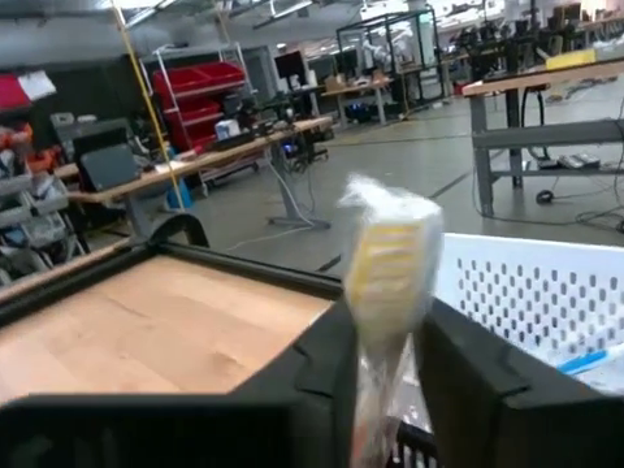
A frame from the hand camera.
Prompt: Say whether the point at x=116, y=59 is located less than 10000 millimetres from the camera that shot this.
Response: yep

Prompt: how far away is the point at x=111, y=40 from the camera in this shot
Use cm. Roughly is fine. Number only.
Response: 472

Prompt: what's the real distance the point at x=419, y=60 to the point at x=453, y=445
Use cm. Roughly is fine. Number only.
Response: 624

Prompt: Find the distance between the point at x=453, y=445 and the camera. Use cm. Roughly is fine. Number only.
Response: 7

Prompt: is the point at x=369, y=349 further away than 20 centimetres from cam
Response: nope

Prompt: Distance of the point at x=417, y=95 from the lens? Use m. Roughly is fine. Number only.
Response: 5.88

